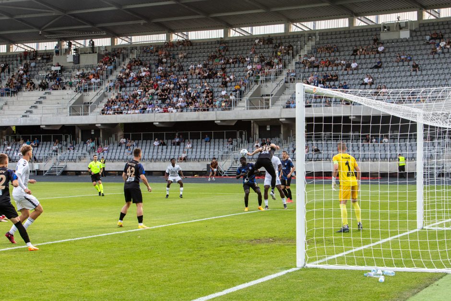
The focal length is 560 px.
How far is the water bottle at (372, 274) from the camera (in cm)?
789.8
